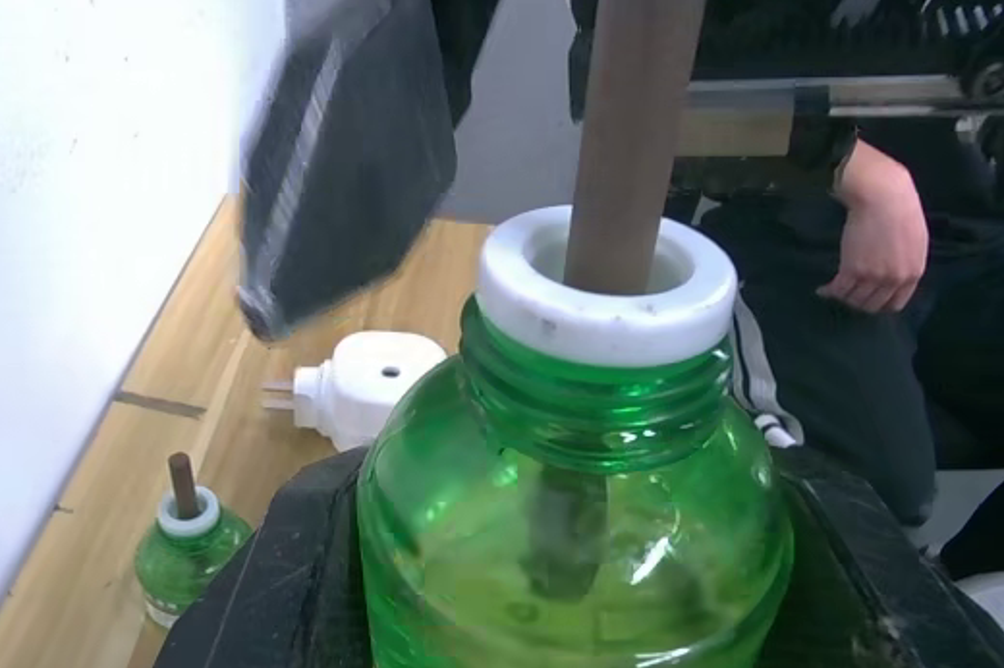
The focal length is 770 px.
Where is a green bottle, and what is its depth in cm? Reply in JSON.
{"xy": [574, 526], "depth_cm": 6.6}
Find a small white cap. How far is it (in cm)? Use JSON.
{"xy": [672, 323], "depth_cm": 5.9}
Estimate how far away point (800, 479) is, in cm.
7.7
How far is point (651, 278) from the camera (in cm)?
7.0
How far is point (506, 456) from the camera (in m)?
0.07
